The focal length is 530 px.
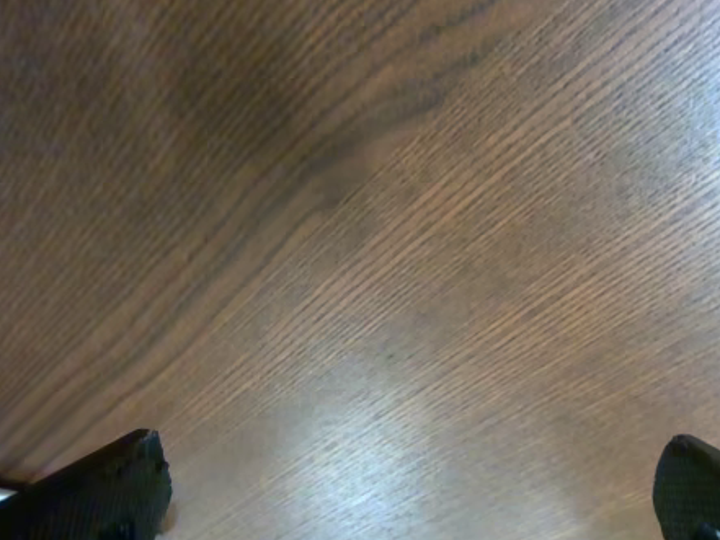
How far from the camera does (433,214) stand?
6.39 inches

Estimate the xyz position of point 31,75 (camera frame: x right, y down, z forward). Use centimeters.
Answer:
(-9.4, -5.6, 16.0)

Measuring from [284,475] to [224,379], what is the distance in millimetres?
58

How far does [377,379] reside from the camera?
7.90 inches

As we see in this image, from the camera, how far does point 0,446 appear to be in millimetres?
257

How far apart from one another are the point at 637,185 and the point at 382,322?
0.093m

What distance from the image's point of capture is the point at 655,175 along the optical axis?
0.145 m

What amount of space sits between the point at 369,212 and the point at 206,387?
10.4 centimetres

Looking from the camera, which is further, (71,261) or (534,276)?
(71,261)

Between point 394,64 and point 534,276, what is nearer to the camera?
point 394,64

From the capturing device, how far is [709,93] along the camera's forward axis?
5.16 inches

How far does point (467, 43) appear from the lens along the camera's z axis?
0.445ft

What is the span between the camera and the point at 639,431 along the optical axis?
0.642 ft

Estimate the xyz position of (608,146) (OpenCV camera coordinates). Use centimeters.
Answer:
(7.0, -3.5, 14.3)

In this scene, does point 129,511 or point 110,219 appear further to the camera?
point 110,219

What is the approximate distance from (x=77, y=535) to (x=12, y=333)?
172 mm

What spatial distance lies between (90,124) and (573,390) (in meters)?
0.184

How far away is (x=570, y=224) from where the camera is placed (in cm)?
15.7

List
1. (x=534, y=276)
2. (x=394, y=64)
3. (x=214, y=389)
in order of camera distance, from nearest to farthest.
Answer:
(x=394, y=64)
(x=534, y=276)
(x=214, y=389)

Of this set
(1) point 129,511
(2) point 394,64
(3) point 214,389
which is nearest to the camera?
(1) point 129,511

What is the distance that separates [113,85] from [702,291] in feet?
0.625

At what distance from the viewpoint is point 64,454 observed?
0.253 meters

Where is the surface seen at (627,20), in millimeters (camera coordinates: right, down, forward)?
(67, -63, 126)
